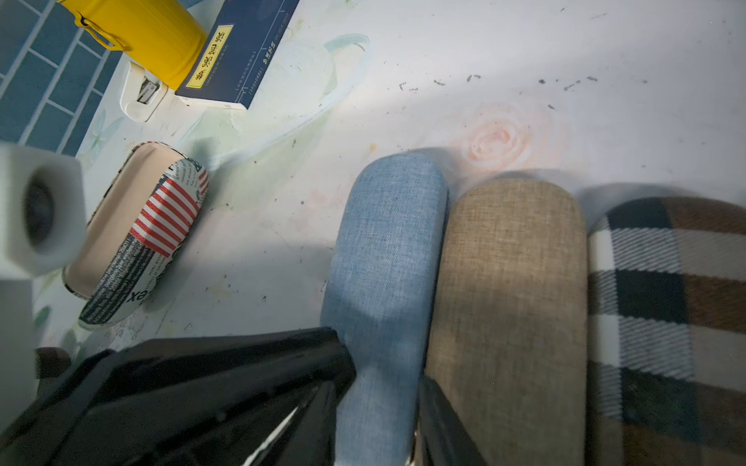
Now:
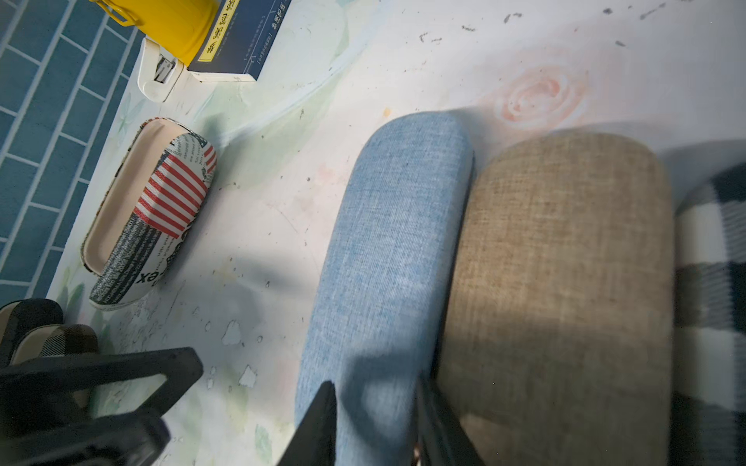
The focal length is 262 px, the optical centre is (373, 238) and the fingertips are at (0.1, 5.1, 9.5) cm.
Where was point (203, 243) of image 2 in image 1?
[195, 262]
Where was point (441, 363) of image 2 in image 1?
[430, 354]
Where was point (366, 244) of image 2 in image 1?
[367, 264]
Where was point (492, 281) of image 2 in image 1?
[468, 288]
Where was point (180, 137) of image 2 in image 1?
[178, 162]
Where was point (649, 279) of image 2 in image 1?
[573, 284]
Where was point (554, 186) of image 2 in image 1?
[511, 218]
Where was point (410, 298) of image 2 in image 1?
[406, 307]
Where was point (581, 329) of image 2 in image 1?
[531, 321]
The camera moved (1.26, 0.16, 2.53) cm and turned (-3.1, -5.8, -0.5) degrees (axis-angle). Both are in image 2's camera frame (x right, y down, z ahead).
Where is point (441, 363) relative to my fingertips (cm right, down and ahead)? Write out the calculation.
Match in image 1: (430, 354)
Lens distortion: small
Corrected for the turn = (430, 354) rotated by (3.1, 5.8, 0.5) degrees = (456, 341)
Parallax in y = 341 - 363 = -22 px
Pixels from centre = 341 - 238 = 103 px
Depth = (focal length * move down - pixels from centre * move ahead) / parallax = (262 * 0.16 - 103 * 2.53) / (-22) = (41.92 - 260.59) / (-22) = -218.67 / (-22) = 9.9 cm
Right of the camera: about 2.6 cm
Down from the camera: about 4.4 cm
From the fingertips = (right, down, depth) - fingertips = (2.6, 4.4, 9.9) - (0.1, 5.1, 9.5) = (2.5, -0.7, 0.4) cm
Between the fingers? maybe
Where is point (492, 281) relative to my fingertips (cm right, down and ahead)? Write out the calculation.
Match in image 1: (468, 288)
Lens distortion: small
Corrected for the turn = (468, 288) rotated by (3.1, 5.8, 0.5) degrees = (498, 276)
Parallax in x = 498 - 492 = 6 px, too small to triangulate
Depth: about 9.4 cm
Right of the camera = (x - centre x) * depth / focal length = (492 - 373) * 9.4 / 262 = 4.3 cm
Down from the camera = (y - centre y) * depth / focal length = (281 - 238) * 9.4 / 262 = 1.5 cm
From the fingertips = (right, down, depth) - fingertips = (4.3, 1.5, 9.4) - (0.1, 5.1, 9.5) = (4.2, -3.6, -0.1) cm
Between the fingers? no
